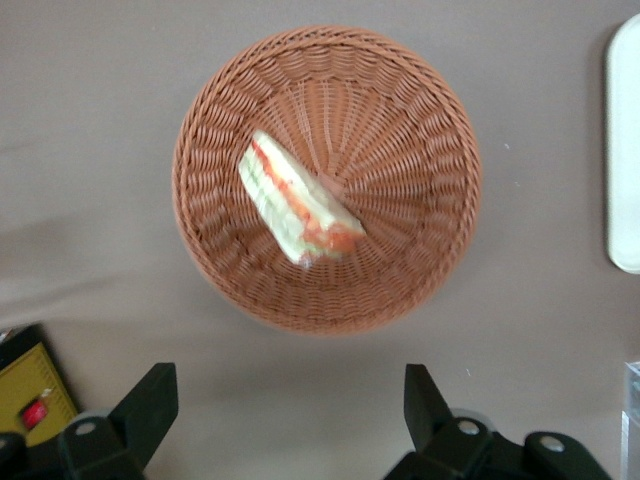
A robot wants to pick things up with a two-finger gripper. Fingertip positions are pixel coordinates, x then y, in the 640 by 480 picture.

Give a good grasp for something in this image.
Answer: [[313, 267], [322, 182]]

